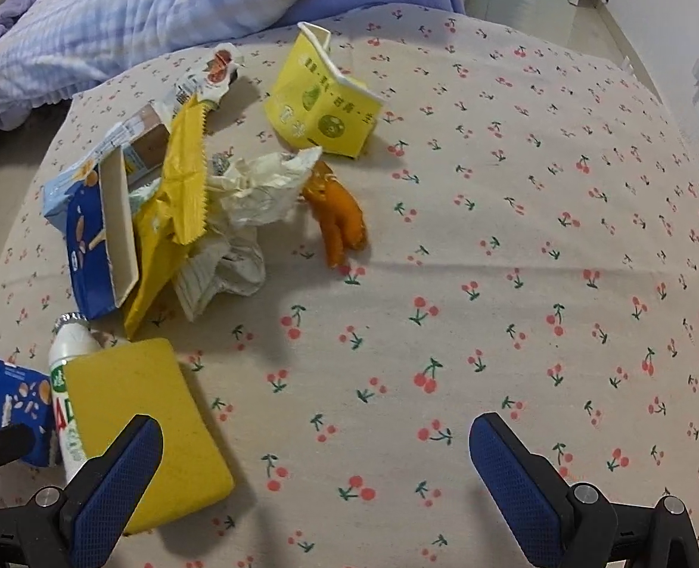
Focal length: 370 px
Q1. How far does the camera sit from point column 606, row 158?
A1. About 0.242 m from the camera.

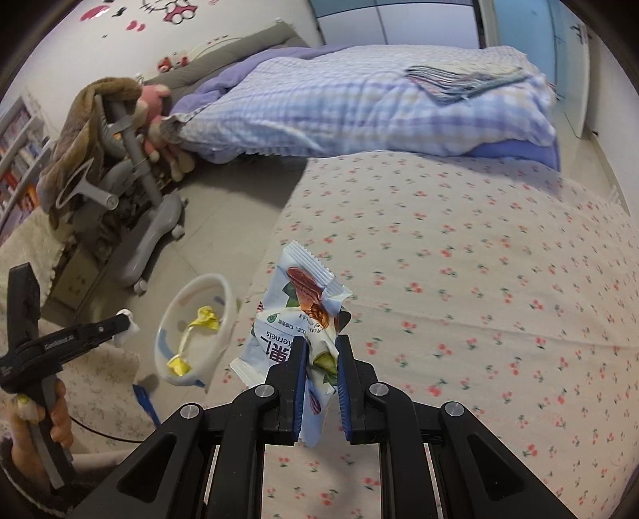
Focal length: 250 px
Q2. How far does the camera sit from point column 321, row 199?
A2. About 0.384 m from the camera.

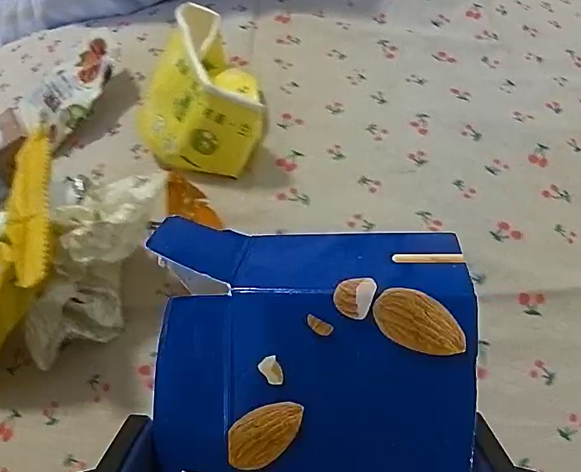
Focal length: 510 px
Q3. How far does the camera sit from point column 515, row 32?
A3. About 0.358 m from the camera.

